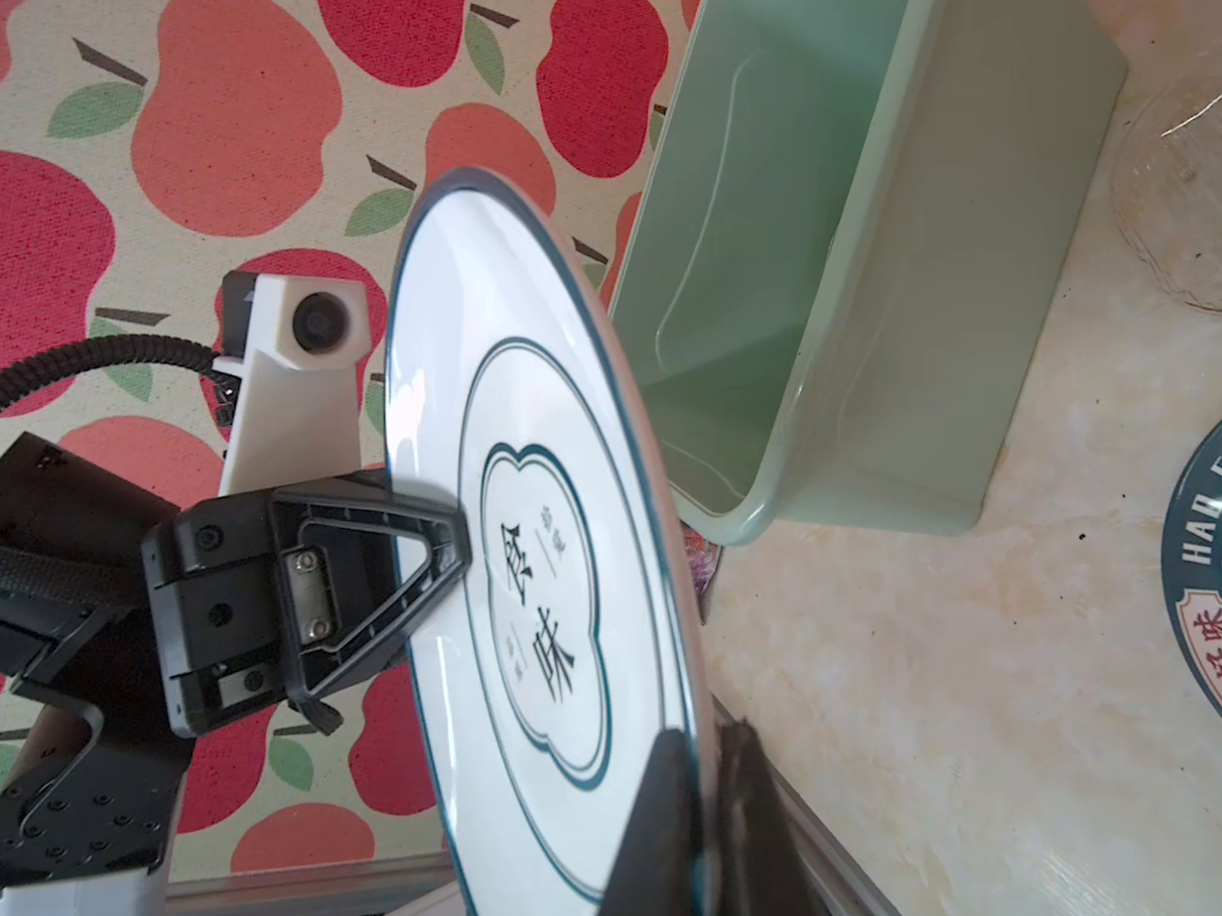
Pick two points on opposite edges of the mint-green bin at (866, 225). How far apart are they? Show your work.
Physical span ≈ 29.0 cm
Edges: (666, 120), (1069, 244)
Span in the image = √((1069 - 666)² + (244 - 120)²) = 422 px
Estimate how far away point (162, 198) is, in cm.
53.3
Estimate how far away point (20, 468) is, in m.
0.239
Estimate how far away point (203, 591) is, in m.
0.210
